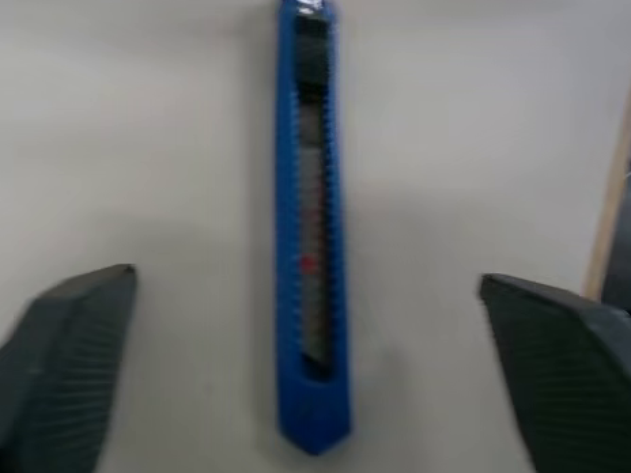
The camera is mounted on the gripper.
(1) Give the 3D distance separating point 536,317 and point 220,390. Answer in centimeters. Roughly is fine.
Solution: 5 cm
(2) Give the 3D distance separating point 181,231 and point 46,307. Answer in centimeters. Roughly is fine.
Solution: 4 cm
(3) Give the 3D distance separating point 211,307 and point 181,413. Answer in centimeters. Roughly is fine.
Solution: 2 cm
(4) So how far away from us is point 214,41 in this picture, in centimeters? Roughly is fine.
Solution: 13 cm
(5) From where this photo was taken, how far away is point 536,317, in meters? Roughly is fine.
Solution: 0.08 m
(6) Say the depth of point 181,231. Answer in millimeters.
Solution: 105 mm
